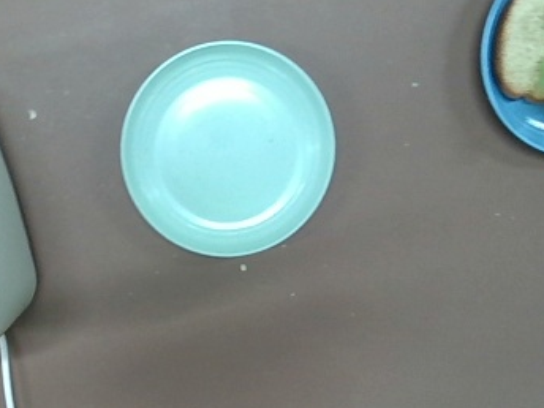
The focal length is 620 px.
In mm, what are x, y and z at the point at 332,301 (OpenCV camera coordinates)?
(61, 100, 635)

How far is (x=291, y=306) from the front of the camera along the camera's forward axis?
0.63m

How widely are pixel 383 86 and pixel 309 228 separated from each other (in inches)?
6.00

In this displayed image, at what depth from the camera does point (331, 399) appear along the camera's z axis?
0.65 meters

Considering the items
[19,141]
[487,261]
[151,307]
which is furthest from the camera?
[487,261]

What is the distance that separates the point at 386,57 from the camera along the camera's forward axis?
0.61 m

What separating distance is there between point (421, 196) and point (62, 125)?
0.36 m

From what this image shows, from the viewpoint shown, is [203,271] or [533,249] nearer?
[203,271]

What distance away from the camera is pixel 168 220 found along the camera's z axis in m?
0.59

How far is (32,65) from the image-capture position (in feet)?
1.86

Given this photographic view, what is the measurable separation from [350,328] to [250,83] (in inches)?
10.53

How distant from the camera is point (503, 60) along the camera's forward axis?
0.60 m

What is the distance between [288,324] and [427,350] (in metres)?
0.15

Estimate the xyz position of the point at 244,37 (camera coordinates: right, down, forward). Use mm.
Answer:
(-28, -155, 589)

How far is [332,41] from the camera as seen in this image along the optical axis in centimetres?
60.1

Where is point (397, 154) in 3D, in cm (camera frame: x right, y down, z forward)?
(12.0, -4.7, 62.4)

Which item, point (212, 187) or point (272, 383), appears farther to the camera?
point (272, 383)

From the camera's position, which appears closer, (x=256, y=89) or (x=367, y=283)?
(x=256, y=89)

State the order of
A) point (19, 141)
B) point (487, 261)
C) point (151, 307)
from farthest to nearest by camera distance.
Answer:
point (487, 261), point (151, 307), point (19, 141)

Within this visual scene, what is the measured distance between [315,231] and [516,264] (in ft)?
0.69

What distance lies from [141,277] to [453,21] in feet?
1.26

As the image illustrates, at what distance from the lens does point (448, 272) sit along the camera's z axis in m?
0.65

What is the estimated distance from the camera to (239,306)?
2.043ft
